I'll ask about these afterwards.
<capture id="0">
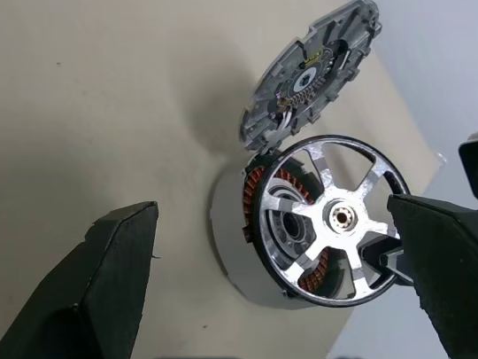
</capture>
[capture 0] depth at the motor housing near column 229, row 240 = 0.176 m.
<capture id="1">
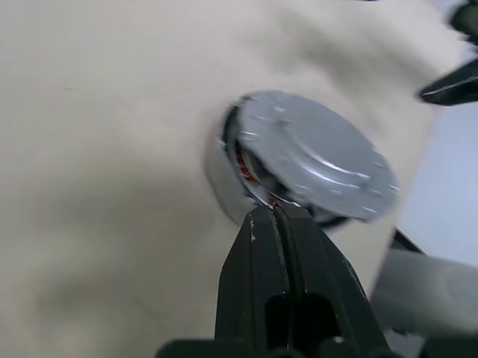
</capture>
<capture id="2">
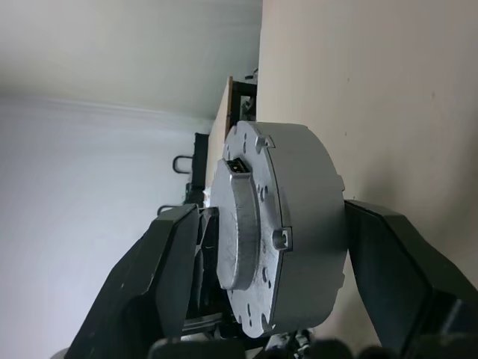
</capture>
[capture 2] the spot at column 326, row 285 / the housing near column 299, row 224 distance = 0.022 m.
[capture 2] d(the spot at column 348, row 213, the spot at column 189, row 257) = 0.052 m.
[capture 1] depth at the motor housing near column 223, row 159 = 0.147 m.
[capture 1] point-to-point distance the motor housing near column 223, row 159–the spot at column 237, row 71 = 0.090 m.
